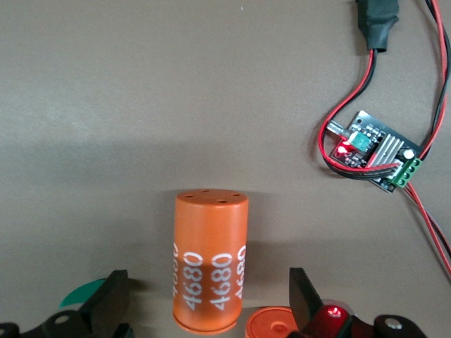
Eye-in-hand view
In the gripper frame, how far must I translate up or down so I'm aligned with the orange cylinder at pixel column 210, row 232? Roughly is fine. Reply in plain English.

3 cm up in the wrist view.

